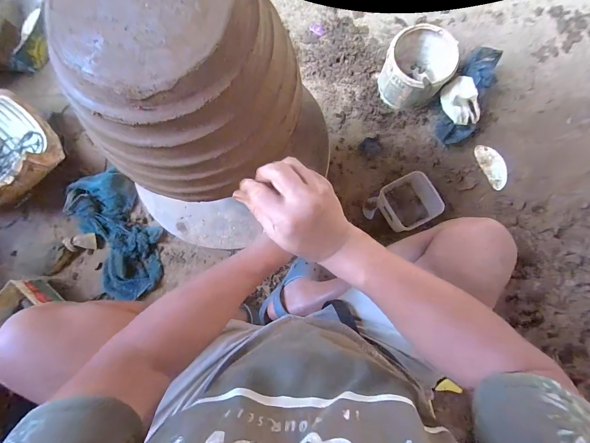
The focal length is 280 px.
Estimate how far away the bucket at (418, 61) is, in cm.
77.9
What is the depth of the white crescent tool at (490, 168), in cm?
81.1
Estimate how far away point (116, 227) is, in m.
0.75
